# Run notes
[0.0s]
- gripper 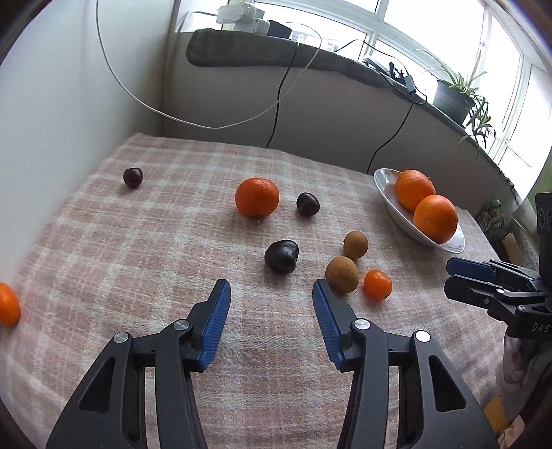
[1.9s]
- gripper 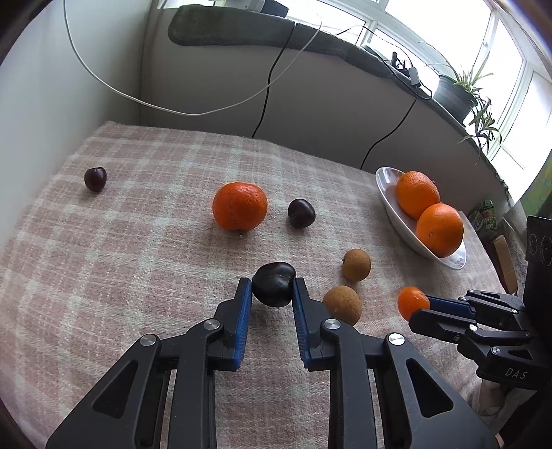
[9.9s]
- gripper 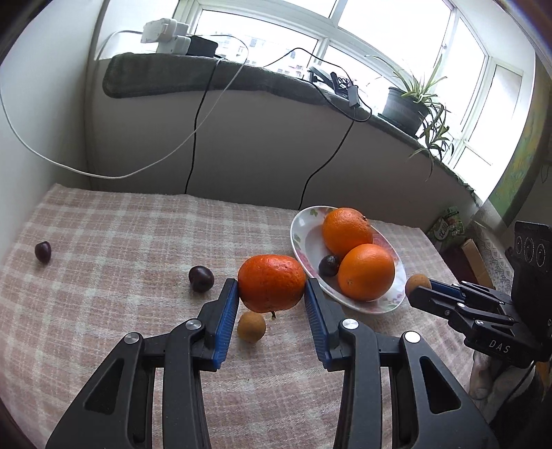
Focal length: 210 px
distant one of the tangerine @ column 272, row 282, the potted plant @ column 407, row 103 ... potted plant
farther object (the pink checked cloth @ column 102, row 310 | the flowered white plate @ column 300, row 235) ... flowered white plate
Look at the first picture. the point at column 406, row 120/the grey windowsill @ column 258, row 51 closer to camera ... grey windowsill @ column 258, row 51
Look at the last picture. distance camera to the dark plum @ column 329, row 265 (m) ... 0.233
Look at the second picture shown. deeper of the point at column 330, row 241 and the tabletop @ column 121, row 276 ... point at column 330, row 241
